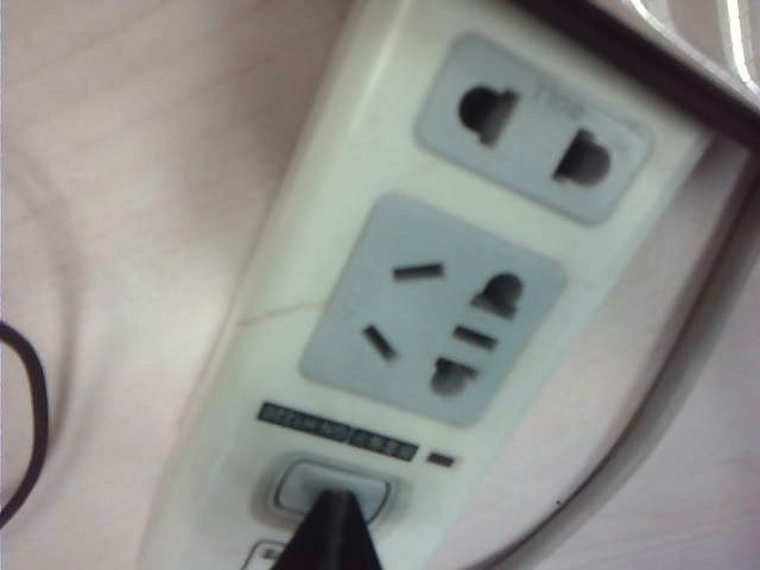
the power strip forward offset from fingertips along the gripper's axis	0.012 m
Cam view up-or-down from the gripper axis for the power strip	up
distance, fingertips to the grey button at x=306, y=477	0.007 m
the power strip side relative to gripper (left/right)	right
